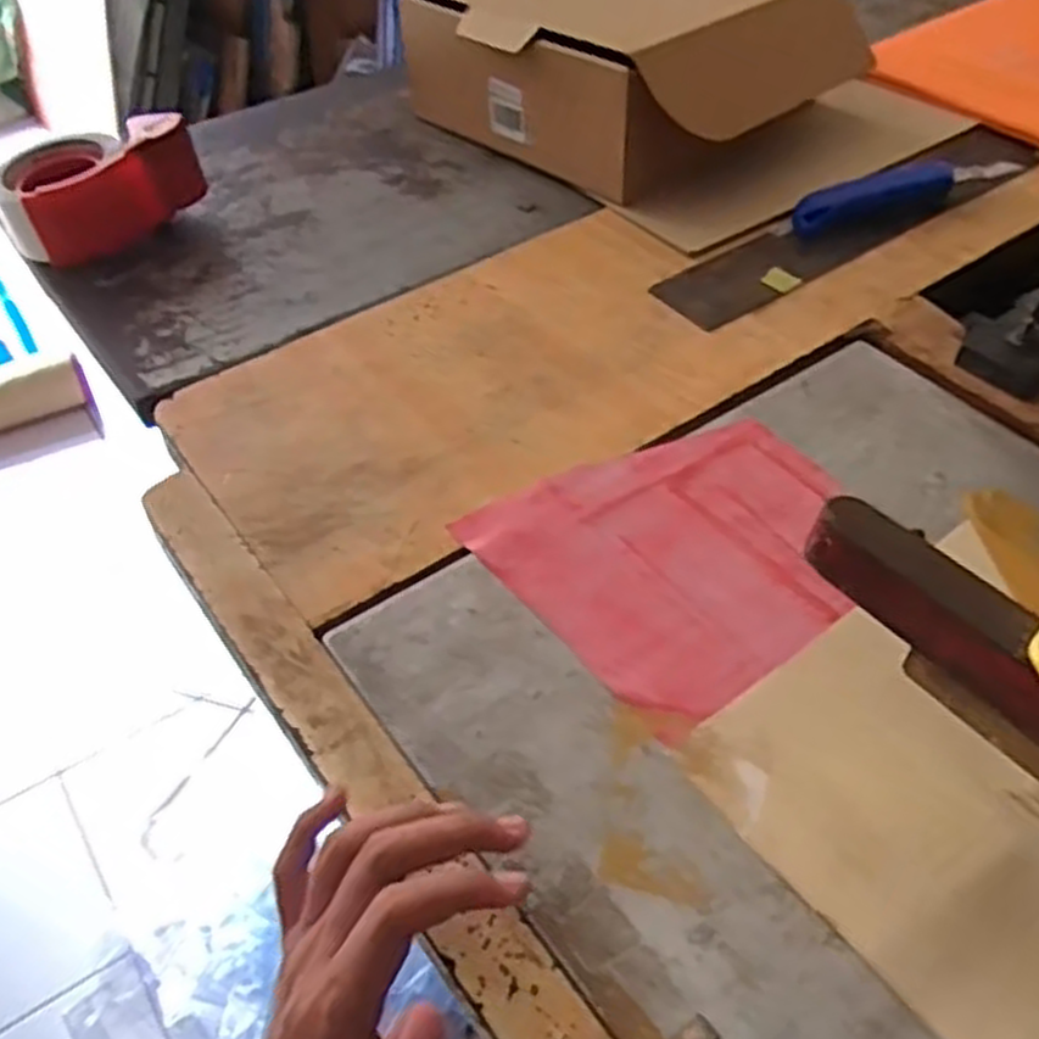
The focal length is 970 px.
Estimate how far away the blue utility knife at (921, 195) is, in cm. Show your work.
Opposite edges: (790, 223), (1025, 165)
Physical span parallel to the image plane ≈ 18.2 cm
Apparent span = √((1025 - 790)² + (223 - 165)²) = 242 px
Distance from the camera = focal length × physical span / apparent span = 970 × 18.2 / 242 = 73.0 cm
